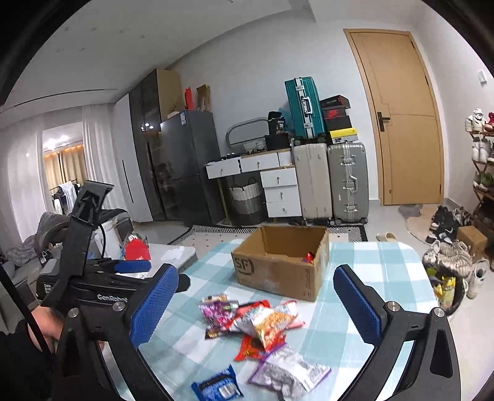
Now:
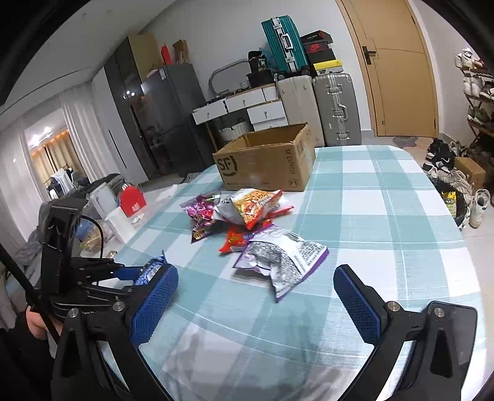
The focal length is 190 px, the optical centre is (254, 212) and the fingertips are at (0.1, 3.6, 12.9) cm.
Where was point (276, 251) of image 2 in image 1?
[290, 377]
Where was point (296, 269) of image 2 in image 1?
[304, 389]
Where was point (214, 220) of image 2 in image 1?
[231, 330]
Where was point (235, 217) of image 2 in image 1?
[252, 333]
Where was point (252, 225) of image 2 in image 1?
[269, 348]
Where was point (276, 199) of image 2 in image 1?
[292, 320]
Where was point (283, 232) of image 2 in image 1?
[297, 359]
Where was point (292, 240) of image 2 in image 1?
[303, 368]
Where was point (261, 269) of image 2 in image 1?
[274, 386]
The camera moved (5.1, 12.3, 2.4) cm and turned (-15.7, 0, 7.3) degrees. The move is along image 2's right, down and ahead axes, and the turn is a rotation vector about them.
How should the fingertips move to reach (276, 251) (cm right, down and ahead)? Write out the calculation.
Same point in image 1: (290, 377)
Lens distortion: too large to triangulate
Depth by eye ≈ 22.3 cm
Right of the camera = (x - centre x) × depth / focal length = (276 - 254) × 22.3 / 190 = 2.6 cm
Down from the camera = (y - centre y) × depth / focal length = (251 - 212) × 22.3 / 190 = 4.6 cm
Offset = (right, down, depth) - fingertips = (2.6, 4.6, 22.3) - (0.1, 3.6, 12.9) = (2.5, 1.0, 9.4) cm
Is that point where the fingertips would close? no
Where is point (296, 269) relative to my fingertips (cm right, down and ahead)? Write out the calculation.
Same point in image 1: (304, 389)
Lens distortion: too large to triangulate
Depth by eye ≈ 22.0 cm
Right of the camera ≈ 5.1 cm
Down from the camera ≈ 7.0 cm
Offset = (right, down, depth) - fingertips = (5.1, 7.0, 22.0) - (0.1, 3.6, 12.9) = (5.0, 3.4, 9.1) cm
Is that point where the fingertips would close? no
